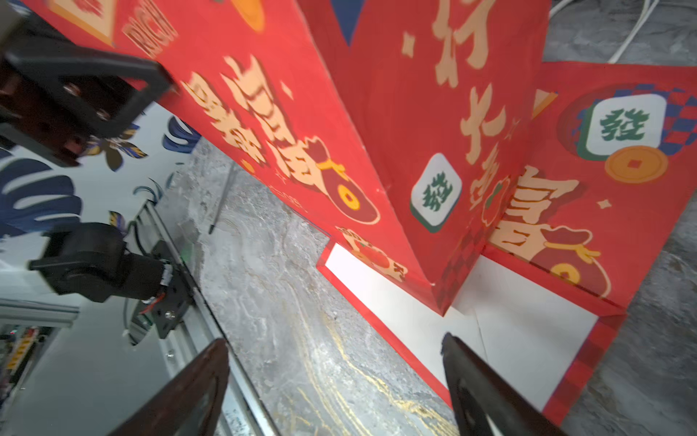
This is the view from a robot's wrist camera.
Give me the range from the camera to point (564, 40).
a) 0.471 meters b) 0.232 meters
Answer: b) 0.232 meters
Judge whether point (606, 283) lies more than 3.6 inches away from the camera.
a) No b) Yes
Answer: b) Yes
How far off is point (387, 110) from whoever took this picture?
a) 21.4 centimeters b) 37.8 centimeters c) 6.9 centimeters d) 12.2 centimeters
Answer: c) 6.9 centimeters
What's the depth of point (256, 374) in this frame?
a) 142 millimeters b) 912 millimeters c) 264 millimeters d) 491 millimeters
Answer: c) 264 millimeters
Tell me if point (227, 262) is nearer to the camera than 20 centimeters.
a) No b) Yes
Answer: a) No
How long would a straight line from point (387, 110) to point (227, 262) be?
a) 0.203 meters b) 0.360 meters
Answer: b) 0.360 meters
